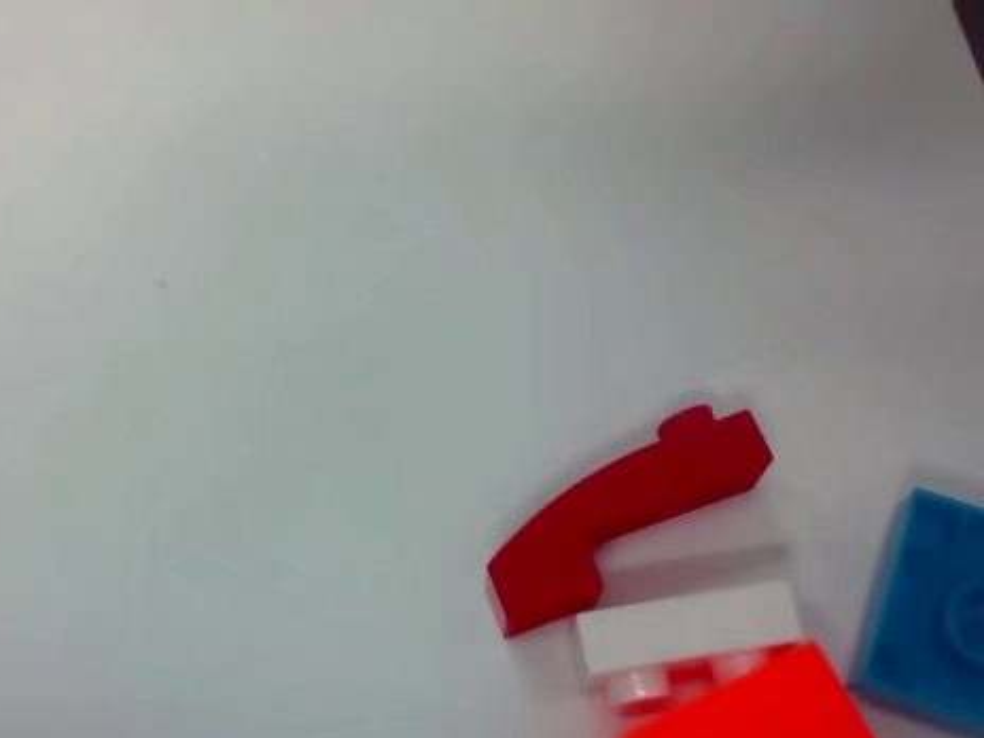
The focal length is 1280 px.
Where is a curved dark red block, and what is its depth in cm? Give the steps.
Pixel: (624, 516)
Opposite edges: (499, 609), (753, 418)
Size in pixels = sqrt((753 - 499)^2 + (609 - 418)^2) = 318 px
Actual size: about 4.9 cm
Depth = focal length * actual size / size in pixels = 1280 * 4.9 / 318 = 19.7 cm
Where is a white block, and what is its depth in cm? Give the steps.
Pixel: (688, 633)
Opposite edges: (585, 663), (800, 624)
Size in pixels = sqrt((800 - 585)^2 + (663 - 624)^2) = 219 px
Actual size: about 3.2 cm
Depth = focal length * actual size / size in pixels = 1280 * 3.2 / 219 = 18.7 cm
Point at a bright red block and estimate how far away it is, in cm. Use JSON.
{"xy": [749, 732], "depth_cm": 18.7}
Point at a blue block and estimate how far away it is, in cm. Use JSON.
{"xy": [936, 633], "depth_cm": 19.2}
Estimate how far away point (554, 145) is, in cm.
23.2
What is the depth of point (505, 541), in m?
0.212
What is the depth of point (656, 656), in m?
0.192
